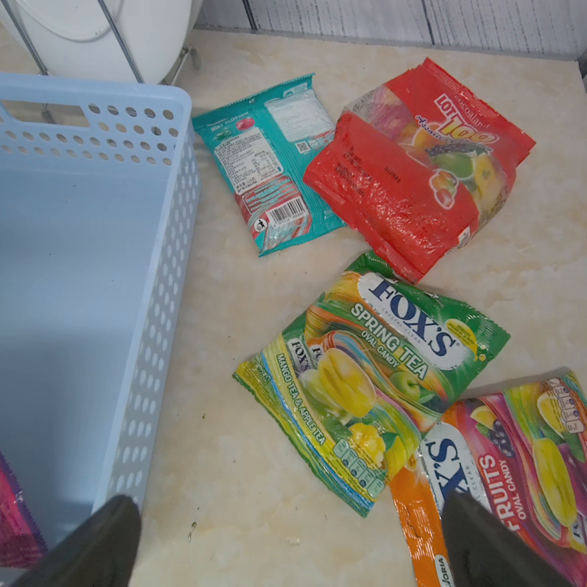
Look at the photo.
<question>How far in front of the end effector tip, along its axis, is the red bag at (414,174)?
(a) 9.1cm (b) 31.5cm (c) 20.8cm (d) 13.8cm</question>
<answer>c</answer>
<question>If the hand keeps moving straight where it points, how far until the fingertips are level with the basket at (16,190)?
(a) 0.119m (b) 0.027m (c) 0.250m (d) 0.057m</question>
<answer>c</answer>
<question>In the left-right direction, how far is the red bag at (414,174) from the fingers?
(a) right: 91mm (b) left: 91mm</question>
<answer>a</answer>
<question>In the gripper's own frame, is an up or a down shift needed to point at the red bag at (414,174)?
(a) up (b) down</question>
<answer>a</answer>
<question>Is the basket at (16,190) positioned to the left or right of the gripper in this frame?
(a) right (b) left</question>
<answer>b</answer>
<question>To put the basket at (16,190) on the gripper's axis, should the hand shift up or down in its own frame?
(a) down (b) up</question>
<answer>b</answer>
